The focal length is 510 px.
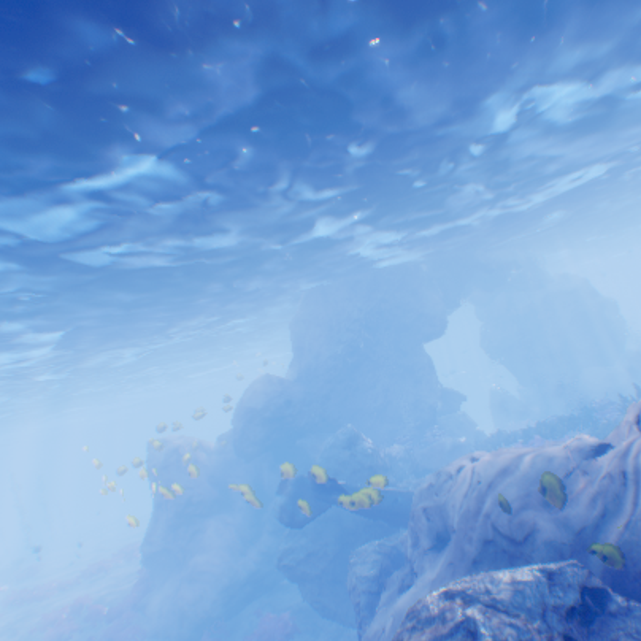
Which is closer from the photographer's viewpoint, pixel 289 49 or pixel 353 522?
pixel 289 49

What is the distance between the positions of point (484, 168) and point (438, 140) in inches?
159

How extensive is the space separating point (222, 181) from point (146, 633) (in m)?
19.6

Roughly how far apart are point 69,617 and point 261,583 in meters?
10.2

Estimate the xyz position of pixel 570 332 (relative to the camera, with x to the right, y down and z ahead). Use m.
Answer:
(19.04, 0.98, 36.68)

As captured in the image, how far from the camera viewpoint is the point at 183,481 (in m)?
23.8

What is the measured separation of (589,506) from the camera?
7.73 m

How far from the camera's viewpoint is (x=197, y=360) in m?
46.1

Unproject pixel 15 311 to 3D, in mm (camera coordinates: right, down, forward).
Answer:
(-10835, -168, 19760)

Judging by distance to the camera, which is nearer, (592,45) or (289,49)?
(289,49)

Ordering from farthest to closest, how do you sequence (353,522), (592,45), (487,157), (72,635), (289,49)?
1. (72,635)
2. (353,522)
3. (487,157)
4. (592,45)
5. (289,49)

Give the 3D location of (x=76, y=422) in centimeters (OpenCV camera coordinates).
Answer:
(-3306, 1455, 7318)

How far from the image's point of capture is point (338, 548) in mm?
18249

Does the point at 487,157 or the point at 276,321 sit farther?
the point at 276,321

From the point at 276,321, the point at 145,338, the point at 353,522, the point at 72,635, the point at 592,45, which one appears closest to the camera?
the point at 592,45

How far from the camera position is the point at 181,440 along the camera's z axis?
26776 millimetres

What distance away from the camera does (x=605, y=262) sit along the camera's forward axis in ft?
207

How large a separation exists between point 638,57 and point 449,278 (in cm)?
1966

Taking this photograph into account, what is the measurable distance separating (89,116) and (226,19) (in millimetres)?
3248

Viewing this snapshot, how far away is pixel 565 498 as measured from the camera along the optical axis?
8205mm

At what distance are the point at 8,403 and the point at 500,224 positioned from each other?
121 feet

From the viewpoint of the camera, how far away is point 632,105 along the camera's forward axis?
15.9 meters

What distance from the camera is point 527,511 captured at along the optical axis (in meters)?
8.52
